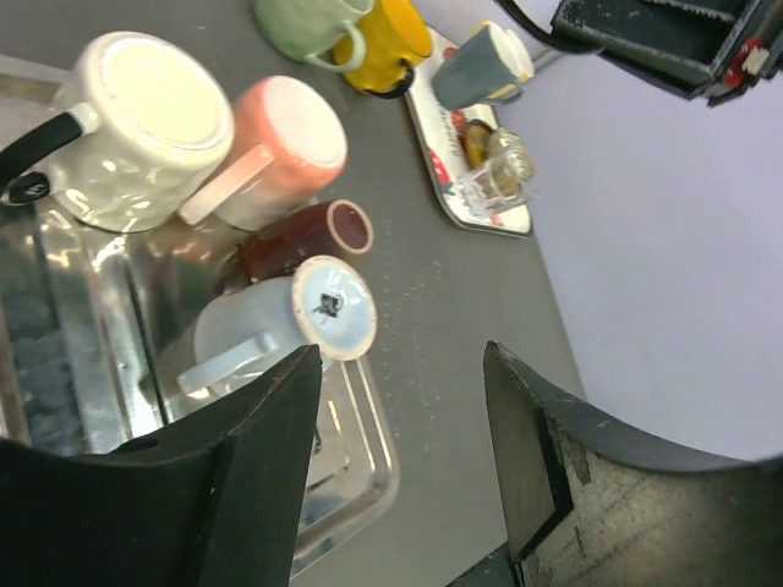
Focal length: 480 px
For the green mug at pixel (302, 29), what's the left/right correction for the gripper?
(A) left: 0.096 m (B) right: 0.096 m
A
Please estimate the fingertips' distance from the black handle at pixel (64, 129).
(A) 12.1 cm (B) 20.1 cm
B
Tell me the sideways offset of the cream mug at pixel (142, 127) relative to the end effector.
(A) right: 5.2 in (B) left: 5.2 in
B
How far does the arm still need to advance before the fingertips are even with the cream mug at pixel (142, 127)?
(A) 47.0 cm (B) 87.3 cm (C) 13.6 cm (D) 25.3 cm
C
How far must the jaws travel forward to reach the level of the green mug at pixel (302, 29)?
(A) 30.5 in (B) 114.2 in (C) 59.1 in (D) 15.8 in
D
